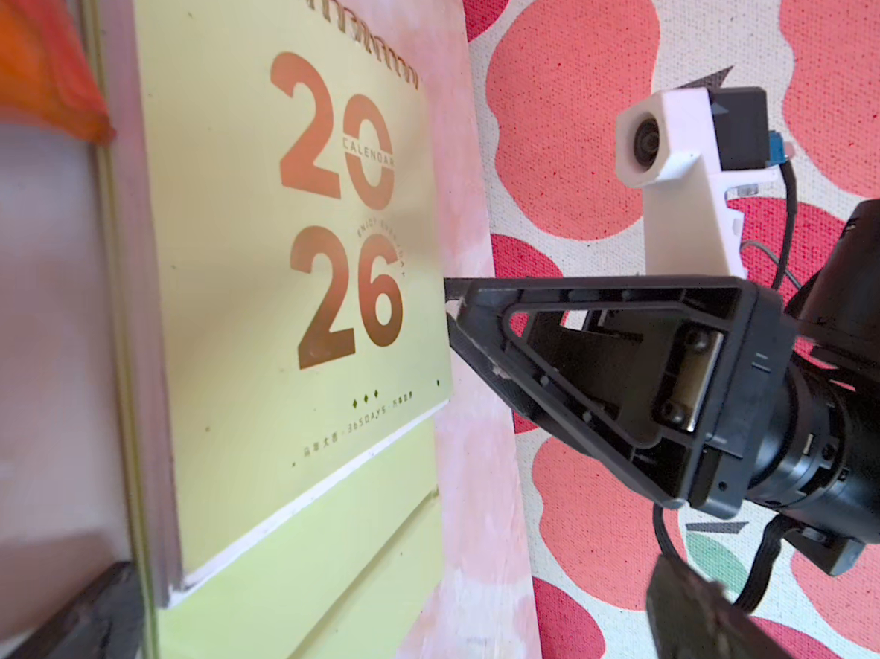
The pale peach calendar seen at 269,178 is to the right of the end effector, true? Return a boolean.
False
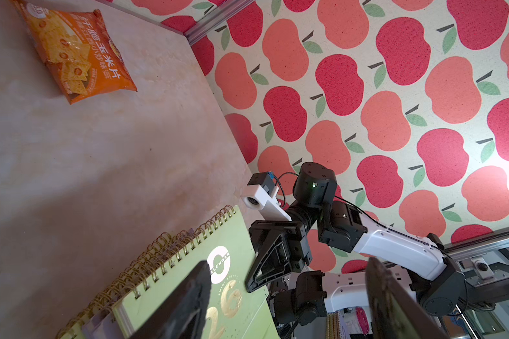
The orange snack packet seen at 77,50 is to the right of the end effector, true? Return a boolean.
False
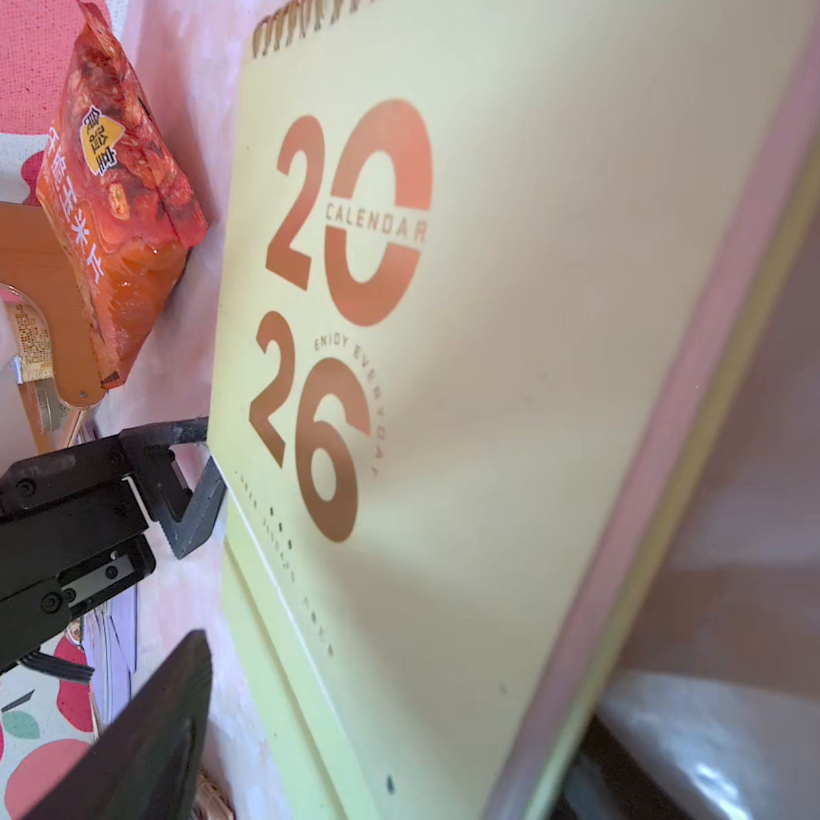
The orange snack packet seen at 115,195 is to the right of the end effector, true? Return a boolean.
False
